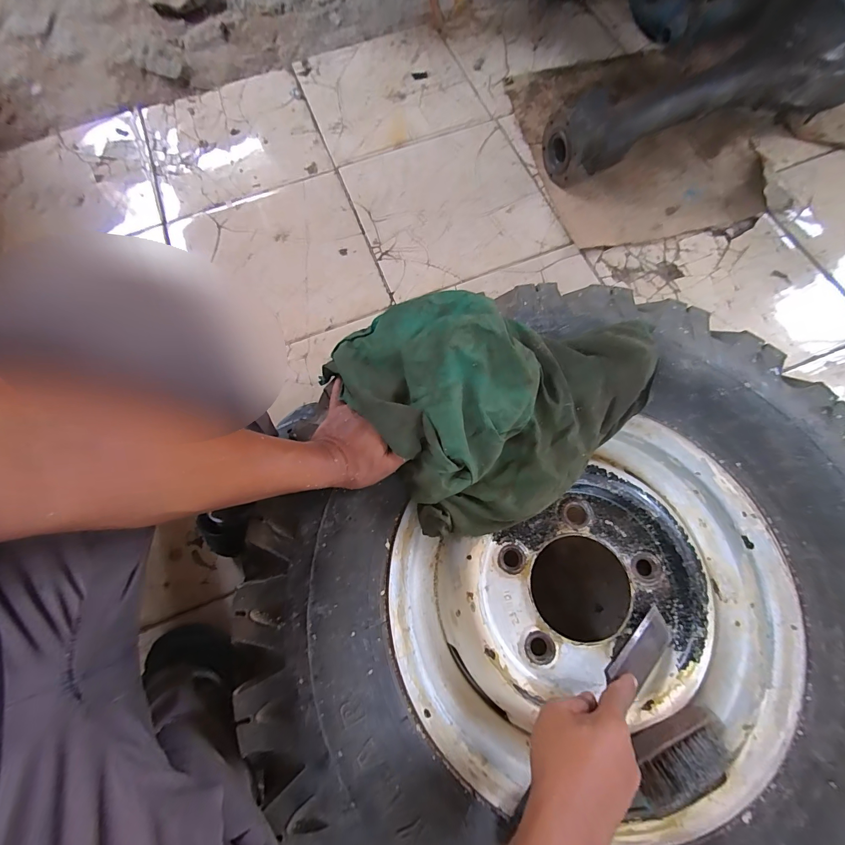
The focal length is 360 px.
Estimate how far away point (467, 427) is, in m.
0.370
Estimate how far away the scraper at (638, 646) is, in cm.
38.0
